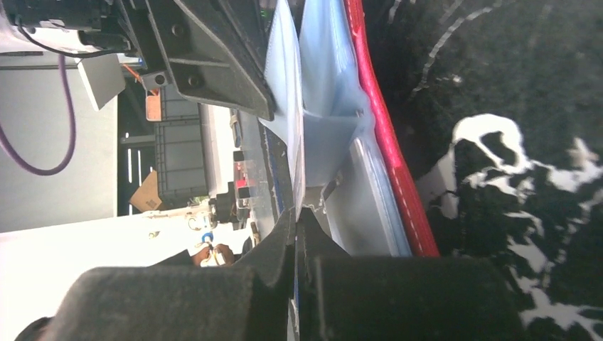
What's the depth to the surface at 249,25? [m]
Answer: 0.16 m.
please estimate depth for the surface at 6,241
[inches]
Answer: 83 in.
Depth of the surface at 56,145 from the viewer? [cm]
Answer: 246 cm.
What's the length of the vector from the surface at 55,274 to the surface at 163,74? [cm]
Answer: 260 cm.
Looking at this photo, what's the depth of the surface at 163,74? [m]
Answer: 0.19 m.
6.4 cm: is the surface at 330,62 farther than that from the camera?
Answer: Yes.
